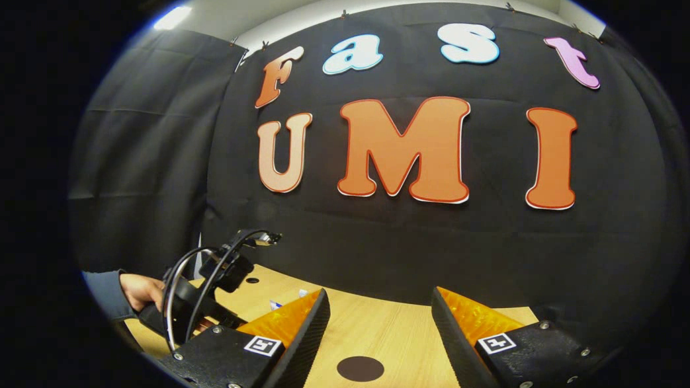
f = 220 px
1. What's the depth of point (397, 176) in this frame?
516 mm
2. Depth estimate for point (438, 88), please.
445 mm
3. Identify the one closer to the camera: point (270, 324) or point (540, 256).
Point (270, 324)
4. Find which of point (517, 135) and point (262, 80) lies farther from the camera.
Point (262, 80)
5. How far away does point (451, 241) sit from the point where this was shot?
465 mm
